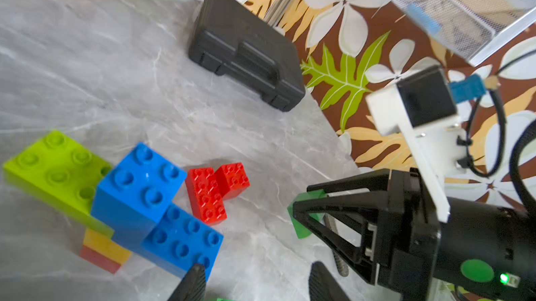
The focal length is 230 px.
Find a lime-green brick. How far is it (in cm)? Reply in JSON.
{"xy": [57, 171], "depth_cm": 12.7}
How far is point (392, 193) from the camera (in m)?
0.17
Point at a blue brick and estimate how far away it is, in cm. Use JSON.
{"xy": [138, 189], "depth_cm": 11.2}
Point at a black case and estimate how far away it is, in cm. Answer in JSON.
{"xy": [237, 46], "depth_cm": 38.9}
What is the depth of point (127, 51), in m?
0.33
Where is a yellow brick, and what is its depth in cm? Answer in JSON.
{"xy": [115, 256], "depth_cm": 17.0}
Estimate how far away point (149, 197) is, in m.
0.11
